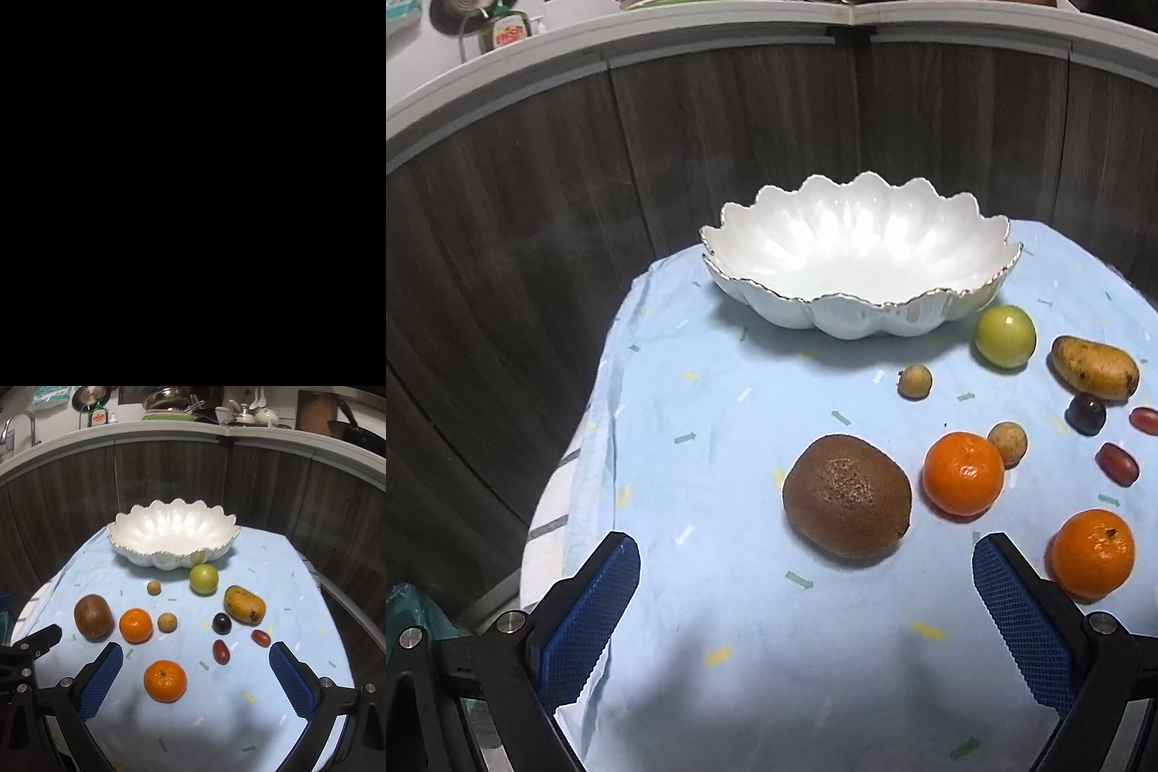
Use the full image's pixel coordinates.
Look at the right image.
**Question:** Could you tell me whether the brown kiwi located at (x=848, y=496) would fit into a gap 3cm wide? (yes/no)
**Answer:** no

**Question:** Which is the more distant of the yellow mango located at (x=1094, y=366) and the brown kiwi located at (x=848, y=496)?
**Answer:** Probably the yellow mango.

**Question:** Which one is closer up, the cloth-covered table located at (x=742, y=669) or the green apple located at (x=1004, y=336)?
**Answer:** The cloth-covered table is closer.

